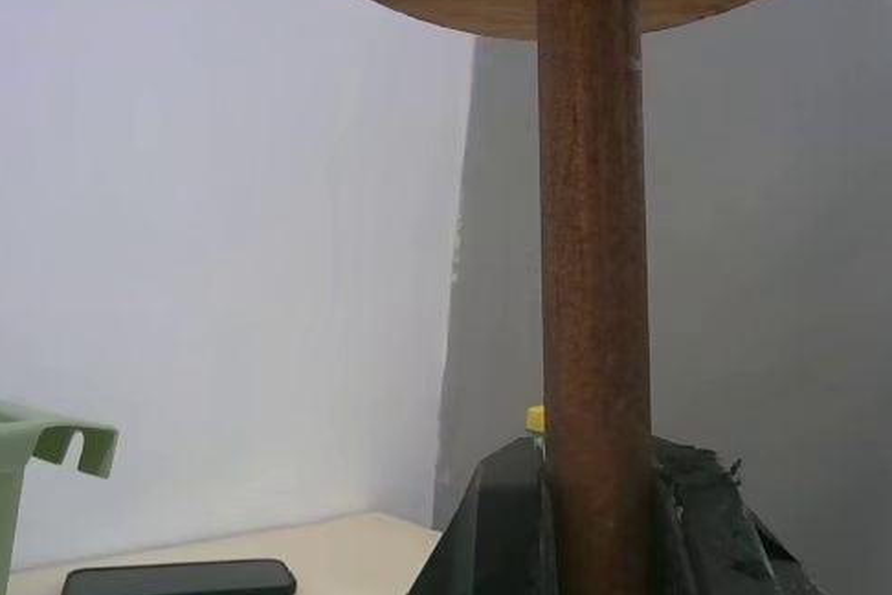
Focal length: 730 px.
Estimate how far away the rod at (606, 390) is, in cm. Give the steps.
Physical size ~ 1.1 cm
Edge pixels: (546, 392), (649, 389)
Apparent size = sqrt((649 - 546)**2 + (392 - 389)**2) = 103 px
Distance from the camera = focal length * physical size / apparent size = 730 * 1.1 / 103 = 7.8 cm
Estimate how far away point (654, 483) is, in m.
0.077
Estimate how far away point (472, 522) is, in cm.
7.1
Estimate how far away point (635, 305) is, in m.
0.077
